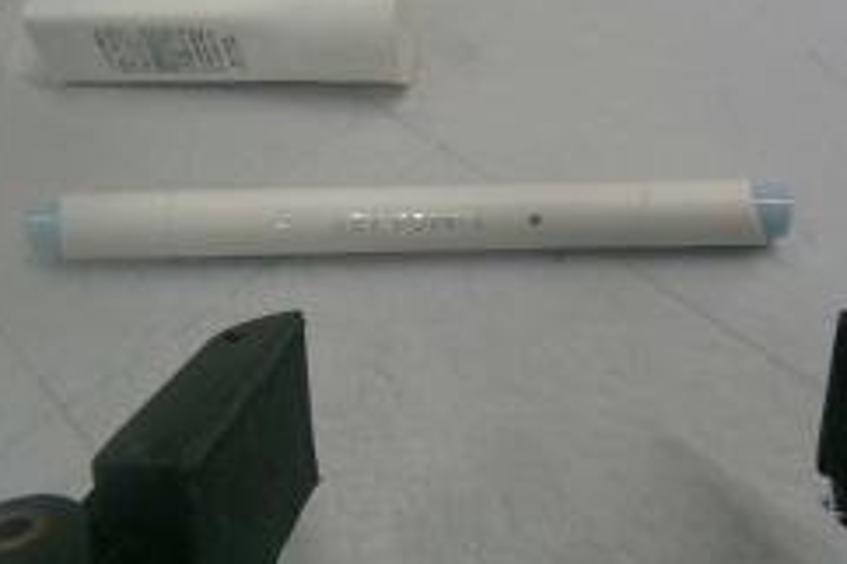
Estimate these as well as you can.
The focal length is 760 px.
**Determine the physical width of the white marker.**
13 millimeters

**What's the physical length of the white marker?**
147 millimeters

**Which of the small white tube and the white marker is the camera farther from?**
the small white tube

